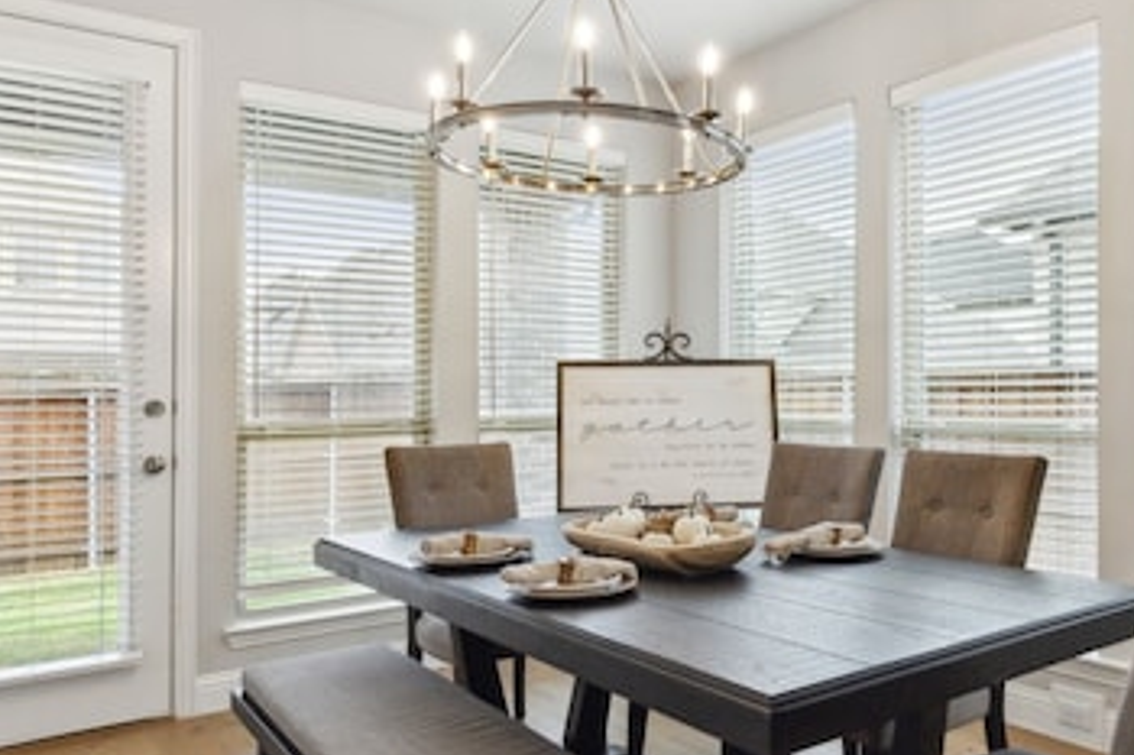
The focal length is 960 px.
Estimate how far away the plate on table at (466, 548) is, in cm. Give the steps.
Opposite edges: (416, 550), (532, 550)
Real size ~ 28.2 cm
Size in the image = 532 - 416 = 116 px
Depth = focal length * real size / size in the image = 960 * 28.2 / 116 = 233.4 cm
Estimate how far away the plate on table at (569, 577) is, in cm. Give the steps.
Opposite edges: (503, 583), (639, 575)
Real size ~ 28.2 cm
Size in the image = sqrt((639 - 503)**2 + (583 - 575)**2) = 136 px
Depth = focal length * real size / size in the image = 960 * 28.2 / 136 = 199.1 cm
